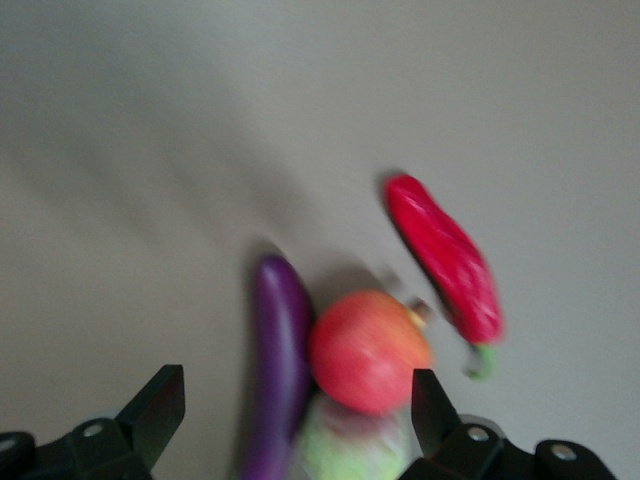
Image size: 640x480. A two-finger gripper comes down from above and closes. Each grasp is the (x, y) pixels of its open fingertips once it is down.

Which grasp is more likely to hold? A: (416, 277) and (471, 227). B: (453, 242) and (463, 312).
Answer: A

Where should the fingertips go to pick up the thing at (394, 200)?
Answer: [[408, 274], [479, 232]]

